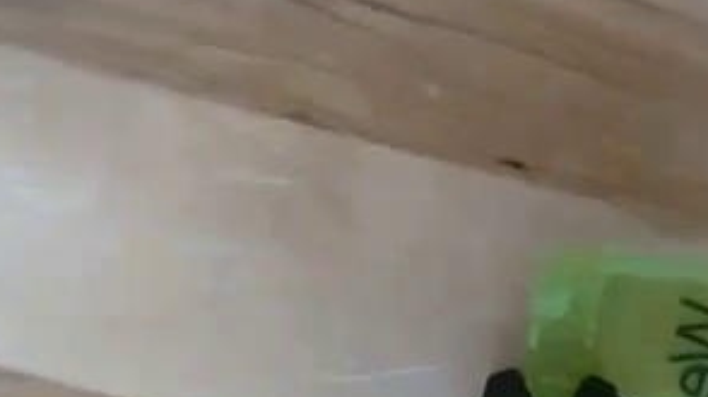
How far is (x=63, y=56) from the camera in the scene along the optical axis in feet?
0.342

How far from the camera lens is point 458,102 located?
9.6 centimetres

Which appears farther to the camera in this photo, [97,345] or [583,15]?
[97,345]

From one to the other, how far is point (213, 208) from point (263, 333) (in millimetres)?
18

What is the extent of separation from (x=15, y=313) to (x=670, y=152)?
0.090m

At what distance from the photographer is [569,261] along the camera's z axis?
98 millimetres

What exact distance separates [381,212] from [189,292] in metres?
0.029

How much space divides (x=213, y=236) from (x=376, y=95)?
0.029 metres

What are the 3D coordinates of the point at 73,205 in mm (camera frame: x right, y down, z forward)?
(-36, 1, 109)

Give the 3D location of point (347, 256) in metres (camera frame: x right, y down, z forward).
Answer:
(-0.001, 0.008, 0.104)

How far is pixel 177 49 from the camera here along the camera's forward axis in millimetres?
101

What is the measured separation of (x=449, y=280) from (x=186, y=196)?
1.39 inches

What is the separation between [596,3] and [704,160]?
0.023 metres

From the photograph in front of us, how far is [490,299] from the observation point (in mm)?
102

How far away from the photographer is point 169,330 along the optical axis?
0.111 m

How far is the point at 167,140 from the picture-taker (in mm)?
105

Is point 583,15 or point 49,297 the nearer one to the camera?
point 583,15

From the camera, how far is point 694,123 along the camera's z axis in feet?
0.299

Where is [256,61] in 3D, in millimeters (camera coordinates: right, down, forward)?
(-11, -16, 100)

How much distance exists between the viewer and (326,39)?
0.097 metres
